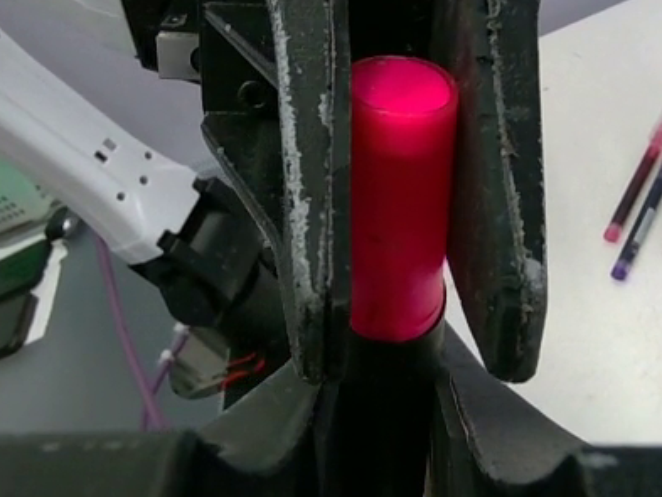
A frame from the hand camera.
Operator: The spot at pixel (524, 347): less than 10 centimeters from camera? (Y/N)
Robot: Y
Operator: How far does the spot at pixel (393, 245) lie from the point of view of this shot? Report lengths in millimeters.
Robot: 83 millimeters.
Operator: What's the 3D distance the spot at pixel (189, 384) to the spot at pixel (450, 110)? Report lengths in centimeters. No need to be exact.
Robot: That's roughly 52 centimeters.
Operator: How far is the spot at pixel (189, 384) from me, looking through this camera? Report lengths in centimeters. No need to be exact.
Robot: Around 57 centimeters.
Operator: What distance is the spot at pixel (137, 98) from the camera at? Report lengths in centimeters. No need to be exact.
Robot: 74 centimeters, roughly.
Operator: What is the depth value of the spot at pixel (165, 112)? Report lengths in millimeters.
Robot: The depth is 753 millimeters.
